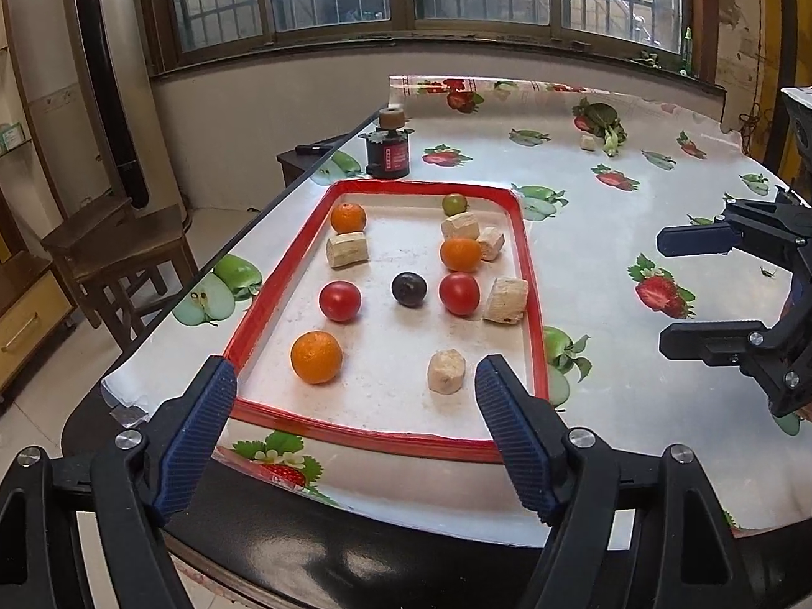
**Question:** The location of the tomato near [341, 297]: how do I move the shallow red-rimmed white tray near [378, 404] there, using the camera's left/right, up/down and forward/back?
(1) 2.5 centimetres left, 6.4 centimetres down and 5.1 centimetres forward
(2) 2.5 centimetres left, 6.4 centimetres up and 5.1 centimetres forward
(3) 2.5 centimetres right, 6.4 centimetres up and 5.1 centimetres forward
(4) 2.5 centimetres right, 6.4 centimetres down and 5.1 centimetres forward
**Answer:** 2

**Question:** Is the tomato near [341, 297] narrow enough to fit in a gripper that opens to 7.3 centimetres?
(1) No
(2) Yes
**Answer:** 2

